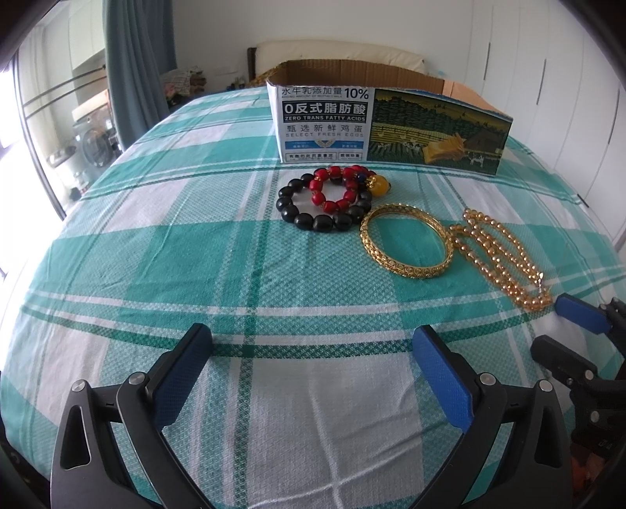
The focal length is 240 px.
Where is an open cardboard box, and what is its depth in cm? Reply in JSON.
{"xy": [391, 125], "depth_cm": 19.7}
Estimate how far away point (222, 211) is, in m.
0.178
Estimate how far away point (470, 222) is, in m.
0.169
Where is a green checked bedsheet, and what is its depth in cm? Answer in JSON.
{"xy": [195, 255], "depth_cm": 14.8}
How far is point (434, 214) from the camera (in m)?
0.178
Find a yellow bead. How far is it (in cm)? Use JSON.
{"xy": [378, 183], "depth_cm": 17.6}
